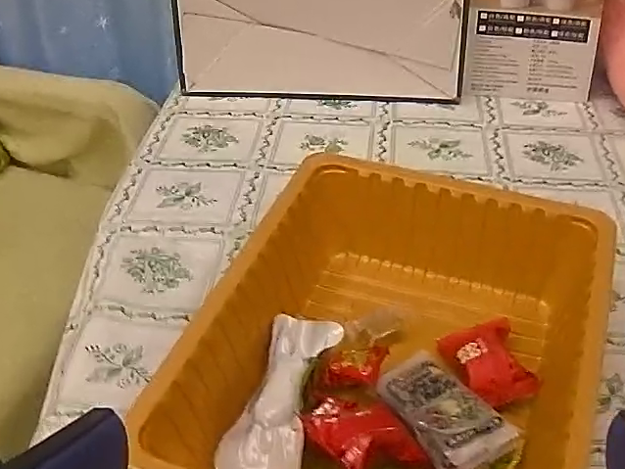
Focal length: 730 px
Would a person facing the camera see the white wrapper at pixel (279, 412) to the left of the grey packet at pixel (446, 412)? no
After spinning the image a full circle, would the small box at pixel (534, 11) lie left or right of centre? right
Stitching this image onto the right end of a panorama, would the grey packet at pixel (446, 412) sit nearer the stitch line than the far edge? no
